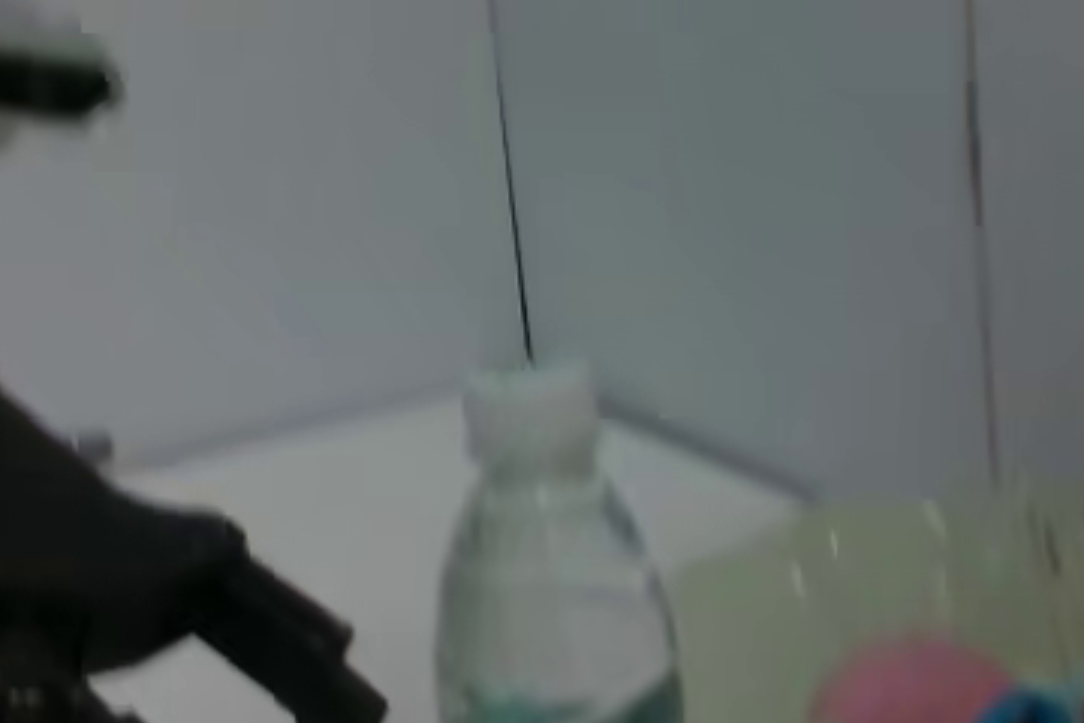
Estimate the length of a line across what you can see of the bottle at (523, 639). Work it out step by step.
Actual span ≈ 5.7 cm
Edges: (435, 646), (673, 628)
Span in the image = √((673 - 435)² + (646 - 628)²) = 239 px
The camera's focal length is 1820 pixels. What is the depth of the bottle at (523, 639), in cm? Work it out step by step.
Distance = focal length × actual span / span in the image = 1820 × 5.7 / 239 = 43.4 cm
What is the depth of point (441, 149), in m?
1.01
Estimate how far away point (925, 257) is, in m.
0.71
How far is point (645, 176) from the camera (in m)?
0.89
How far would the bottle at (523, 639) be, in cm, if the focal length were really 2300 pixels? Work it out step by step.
Distance = focal length × actual span / span in the image = 2300 × 5.7 / 239 = 54.9 cm
